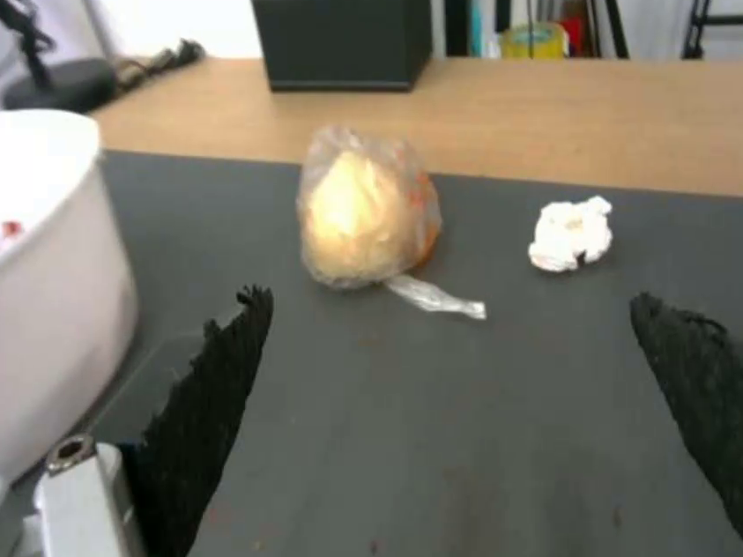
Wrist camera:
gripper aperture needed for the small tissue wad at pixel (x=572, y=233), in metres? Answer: About 0.049 metres, judging by the image.
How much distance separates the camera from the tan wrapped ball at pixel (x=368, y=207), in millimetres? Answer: It's 274 millimetres away.
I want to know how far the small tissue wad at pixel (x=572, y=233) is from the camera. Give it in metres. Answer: 0.286 metres from the camera.
